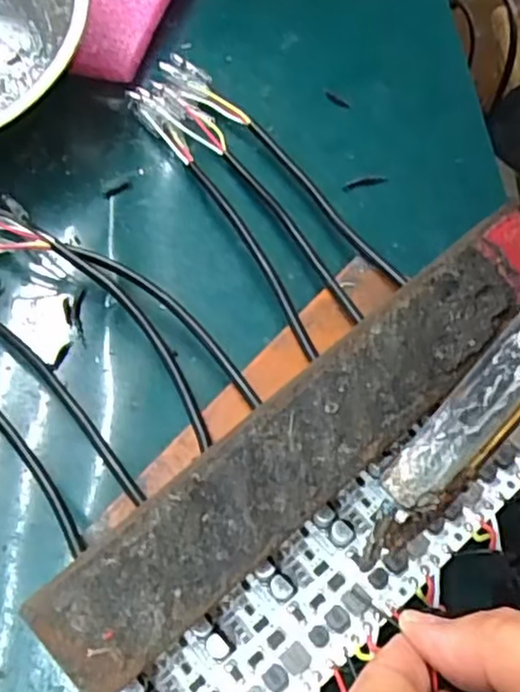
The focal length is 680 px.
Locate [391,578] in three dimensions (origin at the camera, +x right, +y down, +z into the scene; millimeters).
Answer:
(38, 67, 197)

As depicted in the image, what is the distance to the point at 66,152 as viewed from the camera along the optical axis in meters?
0.30

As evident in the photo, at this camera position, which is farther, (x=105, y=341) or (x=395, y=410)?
(x=105, y=341)

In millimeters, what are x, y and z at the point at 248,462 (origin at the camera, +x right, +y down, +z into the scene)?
(-3, 32, 187)

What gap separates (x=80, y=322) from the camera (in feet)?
0.86

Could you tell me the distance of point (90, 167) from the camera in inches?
11.82

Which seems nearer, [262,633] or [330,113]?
[262,633]

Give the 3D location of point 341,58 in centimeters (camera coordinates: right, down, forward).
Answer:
(3.8, -13.5, 33.2)

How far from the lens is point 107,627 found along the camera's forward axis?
0.550 ft

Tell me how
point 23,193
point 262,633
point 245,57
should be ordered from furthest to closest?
point 245,57 → point 23,193 → point 262,633

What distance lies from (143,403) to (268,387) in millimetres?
47

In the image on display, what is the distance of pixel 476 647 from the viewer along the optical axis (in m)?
0.16

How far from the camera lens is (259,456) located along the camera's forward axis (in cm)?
18.8

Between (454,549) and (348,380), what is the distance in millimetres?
59

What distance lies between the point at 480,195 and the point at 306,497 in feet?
0.53

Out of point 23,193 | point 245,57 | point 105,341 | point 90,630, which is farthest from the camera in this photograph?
point 245,57

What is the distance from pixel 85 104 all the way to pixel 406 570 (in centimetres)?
25.1

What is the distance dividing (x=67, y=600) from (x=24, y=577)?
57mm

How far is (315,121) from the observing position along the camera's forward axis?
1.029ft

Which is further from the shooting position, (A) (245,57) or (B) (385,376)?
(A) (245,57)

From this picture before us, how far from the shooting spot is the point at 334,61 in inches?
13.08

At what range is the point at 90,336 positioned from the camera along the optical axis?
0.851ft

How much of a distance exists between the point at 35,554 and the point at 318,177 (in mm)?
188
